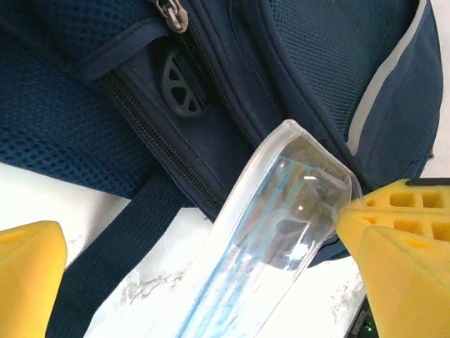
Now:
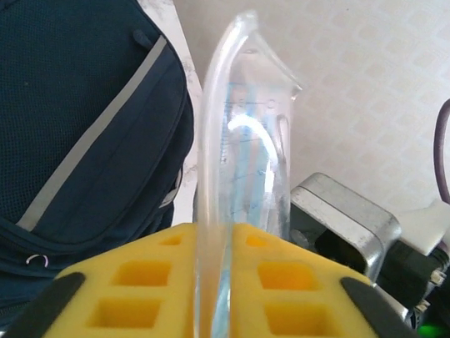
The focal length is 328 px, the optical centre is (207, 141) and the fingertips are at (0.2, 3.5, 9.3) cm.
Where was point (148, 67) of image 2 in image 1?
[420, 16]
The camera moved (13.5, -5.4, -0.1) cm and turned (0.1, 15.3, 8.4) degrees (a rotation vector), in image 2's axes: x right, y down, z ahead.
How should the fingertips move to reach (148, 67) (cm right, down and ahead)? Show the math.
In image 1: (420, 16)
Lens distortion: small
With the camera's turn undone = (420, 16) rotated by (-0.1, -15.3, -8.4) degrees = (295, 10)
Disparity in x = 295 - 148 = 147 px
Pixels from centre = 295 - 207 = 88 px
Depth = (focal length * move right - pixels from centre * move ahead) / disparity = (328 * 13.5 - 88 * (-0.1)) / 147 = (4428 - (-8.8)) / 147 = 4436.8 / 147 = 30.2 cm
Right of the camera = (x - centre x) * depth / focal length = (148 - 207) * 30.2 / 328 = -5.4 cm
Down from the camera = (y - centre y) * depth / focal length = (67 - 141) * 30.2 / 328 = -6.8 cm
From the fingertips = (right, down, depth) - fingertips = (-5.4, -6.8, 30.2) - (0.2, 3.5, 9.3) = (-5.6, -10.3, 20.9) cm
Between the fingers? no
